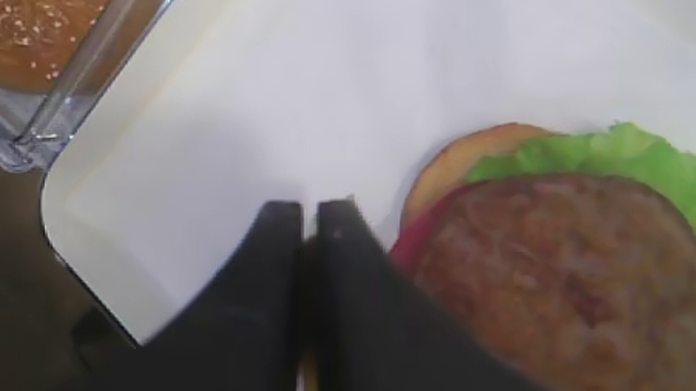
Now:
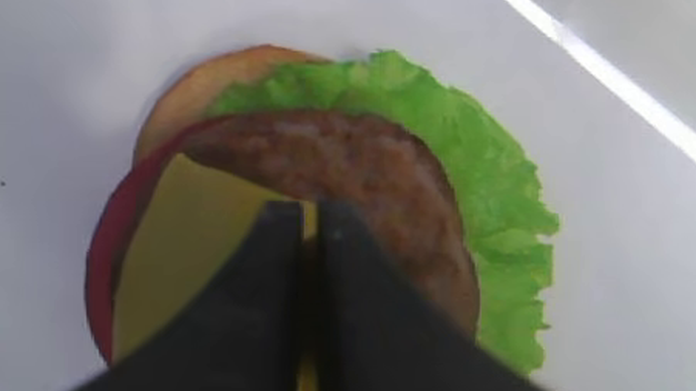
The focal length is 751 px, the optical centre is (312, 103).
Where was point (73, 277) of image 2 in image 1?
hidden
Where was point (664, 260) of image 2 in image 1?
out of view
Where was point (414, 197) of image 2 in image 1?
[664, 245]
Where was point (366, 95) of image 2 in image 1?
[607, 161]
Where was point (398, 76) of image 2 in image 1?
[636, 144]
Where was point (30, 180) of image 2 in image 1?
hidden
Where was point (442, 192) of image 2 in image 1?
[689, 241]
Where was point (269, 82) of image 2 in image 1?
[517, 153]
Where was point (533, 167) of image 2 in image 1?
out of view
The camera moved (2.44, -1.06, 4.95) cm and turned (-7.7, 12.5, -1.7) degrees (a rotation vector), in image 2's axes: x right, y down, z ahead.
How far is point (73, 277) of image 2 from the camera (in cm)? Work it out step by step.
Same point in image 1: hidden, so can't triangulate
Depth ≈ 23.4 cm
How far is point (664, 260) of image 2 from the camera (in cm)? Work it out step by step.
Same point in image 1: out of view, so can't triangulate
Depth ≈ 21.4 cm
